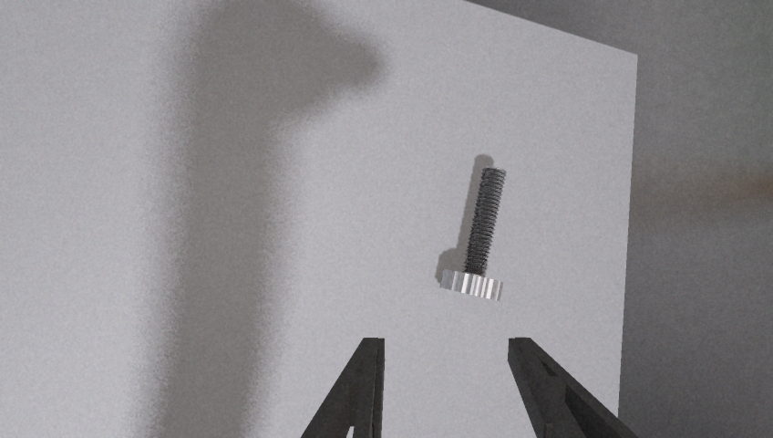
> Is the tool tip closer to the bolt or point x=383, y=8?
bolt
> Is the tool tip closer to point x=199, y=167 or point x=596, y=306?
point x=199, y=167
